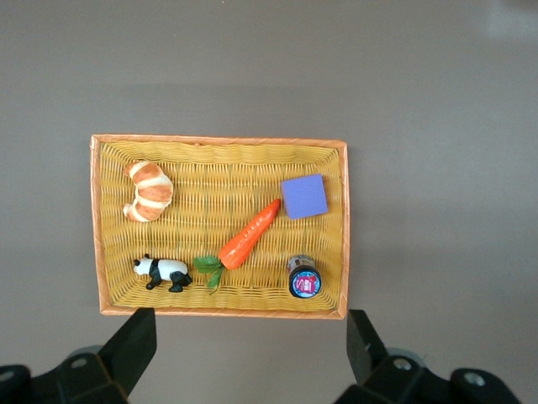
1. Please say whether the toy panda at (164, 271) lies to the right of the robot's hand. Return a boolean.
False
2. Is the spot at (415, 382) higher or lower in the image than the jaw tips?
Lower.
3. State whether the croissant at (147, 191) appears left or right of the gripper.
Left.
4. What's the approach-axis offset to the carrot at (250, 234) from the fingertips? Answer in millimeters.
~372 mm.
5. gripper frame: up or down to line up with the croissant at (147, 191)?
Up.
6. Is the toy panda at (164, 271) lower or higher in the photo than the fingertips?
Higher.
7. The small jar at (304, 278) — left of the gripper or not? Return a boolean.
False
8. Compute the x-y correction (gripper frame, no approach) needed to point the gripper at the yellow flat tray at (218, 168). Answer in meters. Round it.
Left: 0.08 m, up: 0.09 m.
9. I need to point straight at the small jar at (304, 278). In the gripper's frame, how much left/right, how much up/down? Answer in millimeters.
Right: 59 mm, down: 74 mm.
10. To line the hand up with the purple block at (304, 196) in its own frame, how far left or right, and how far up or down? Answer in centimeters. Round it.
Right: 6 cm, up: 5 cm.
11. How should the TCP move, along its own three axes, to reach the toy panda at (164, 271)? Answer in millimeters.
Left: 168 mm, down: 79 mm, forward: 368 mm.
